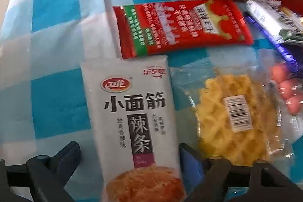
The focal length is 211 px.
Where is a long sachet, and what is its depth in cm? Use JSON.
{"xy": [181, 27], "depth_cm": 17.8}
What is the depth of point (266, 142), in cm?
13.2
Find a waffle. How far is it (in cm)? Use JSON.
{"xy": [237, 114], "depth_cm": 13.5}
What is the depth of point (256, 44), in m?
0.19
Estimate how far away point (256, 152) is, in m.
0.13
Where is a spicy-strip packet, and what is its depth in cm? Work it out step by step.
Location: (136, 122)
Edges: (94, 138), (175, 126)
Apparent span = √((175 − 94)² + (138 − 126)²) = 82 px
Physical span ≈ 5.6 cm
Distance = focal length × physical span / apparent span = 211 × 5.6 / 82 = 14.4 cm
